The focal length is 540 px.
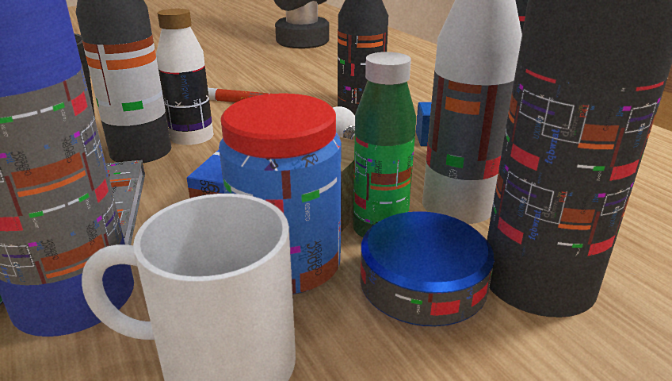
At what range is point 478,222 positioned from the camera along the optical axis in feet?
1.411

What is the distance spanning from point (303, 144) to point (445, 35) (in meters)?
0.145

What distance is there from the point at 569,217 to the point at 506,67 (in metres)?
0.121

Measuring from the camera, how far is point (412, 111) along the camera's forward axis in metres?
0.368

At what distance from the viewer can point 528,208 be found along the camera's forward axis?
1.020 ft

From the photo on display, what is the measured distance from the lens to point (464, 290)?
316 mm

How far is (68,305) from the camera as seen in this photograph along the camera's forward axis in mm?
316

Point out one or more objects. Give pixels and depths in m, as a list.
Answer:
- bottle [383, 141]: 0.366 m
- jar [289, 174]: 0.304 m
- can [425, 268]: 0.324 m
- mug [212, 309]: 0.240 m

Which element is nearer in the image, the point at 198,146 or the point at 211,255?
the point at 211,255

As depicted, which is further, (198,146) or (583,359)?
(198,146)

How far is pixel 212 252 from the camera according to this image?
310 mm

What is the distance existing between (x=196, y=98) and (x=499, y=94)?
0.989ft

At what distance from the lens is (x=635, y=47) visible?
0.252 metres

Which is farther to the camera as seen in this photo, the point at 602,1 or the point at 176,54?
the point at 176,54

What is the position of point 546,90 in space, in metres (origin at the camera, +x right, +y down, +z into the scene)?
(0.109, -0.052, 0.278)

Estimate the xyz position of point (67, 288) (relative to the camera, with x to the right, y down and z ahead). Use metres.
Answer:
(-0.155, 0.057, 0.311)

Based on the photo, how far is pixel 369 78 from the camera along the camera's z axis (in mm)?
357

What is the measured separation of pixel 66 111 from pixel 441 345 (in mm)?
244
